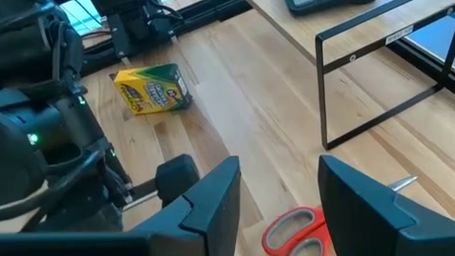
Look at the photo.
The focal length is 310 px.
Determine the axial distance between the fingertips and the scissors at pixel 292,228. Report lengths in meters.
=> Approximately 0.188 meters
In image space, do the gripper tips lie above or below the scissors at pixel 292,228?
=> Above
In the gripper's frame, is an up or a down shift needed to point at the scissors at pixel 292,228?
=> Down
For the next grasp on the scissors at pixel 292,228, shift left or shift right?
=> Right
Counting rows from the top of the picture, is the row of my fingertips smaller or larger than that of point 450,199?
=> Smaller
